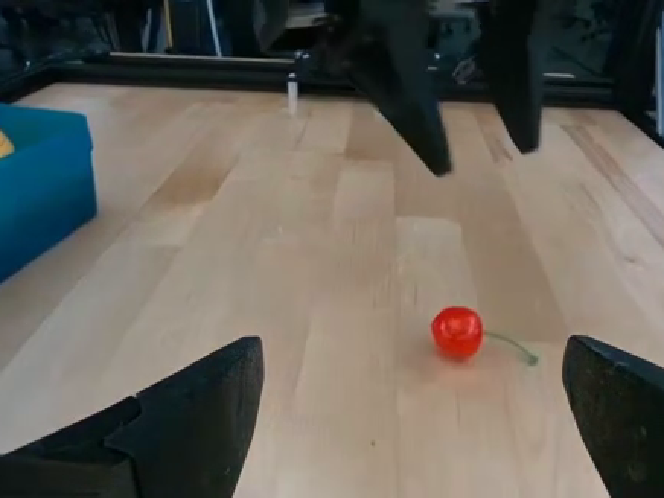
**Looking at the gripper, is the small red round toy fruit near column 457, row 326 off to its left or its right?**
right

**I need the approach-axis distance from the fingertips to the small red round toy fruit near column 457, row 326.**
4.7in

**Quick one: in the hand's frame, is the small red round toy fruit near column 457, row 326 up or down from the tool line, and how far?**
1.9in down

